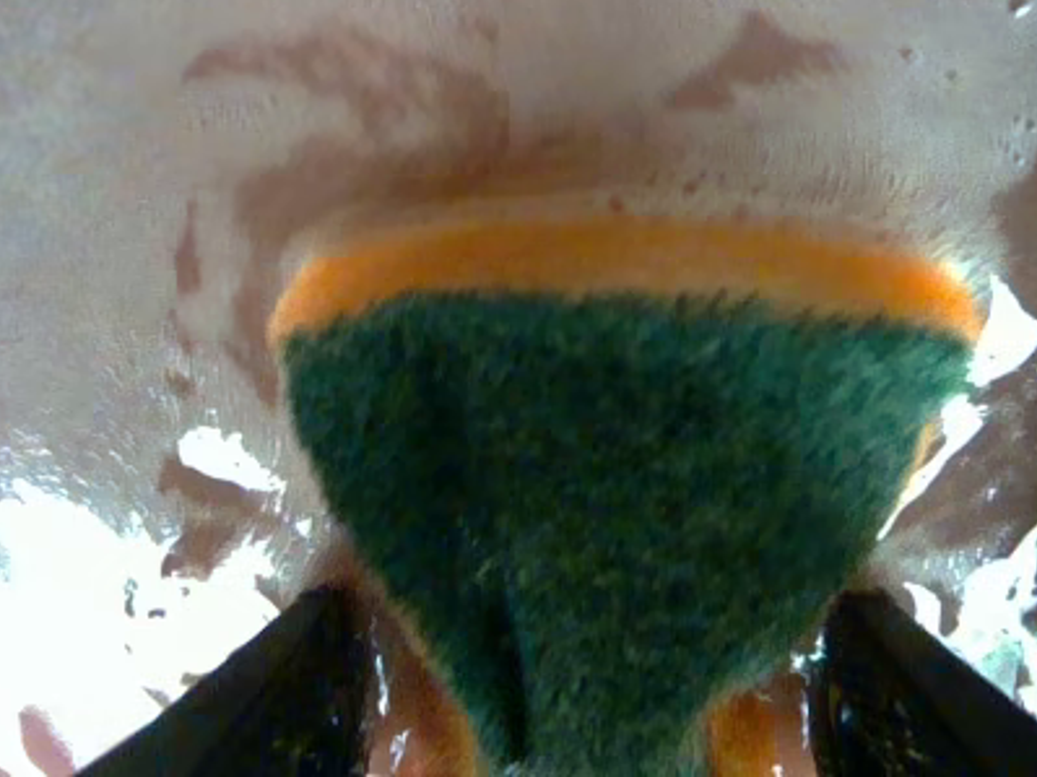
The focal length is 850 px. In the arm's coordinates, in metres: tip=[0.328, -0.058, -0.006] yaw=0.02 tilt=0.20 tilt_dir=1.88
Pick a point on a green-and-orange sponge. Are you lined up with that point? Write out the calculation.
Green-and-orange sponge: at (619, 440)
Spot straight below the gripper: (587, 609)
Error right in the image: about 0.004 m
Error up in the image: about 0.028 m
Image right, in the arm's axes = (cos(yaw), sin(yaw)) = (cos(0.02), sin(0.02)) = (1.000, 0.020)
Image up, in the arm's axes = (-sin(yaw), cos(yaw)) = (-0.020, 1.000)
Move = error right * image right + error up * image up = 0.004 * (1.000, 0.020) + 0.028 * (-0.020, 1.000) = (0.003, 0.028) m
Goal = tip + move = (0.328, -0.058) + (0.003, 0.028) = (0.331, -0.030) m
Distance to move = sqrt(0.003^2 + 0.028^2) = 0.028 m
Lined up (within 0.02 m)? 0.028 >= 0.02, so no
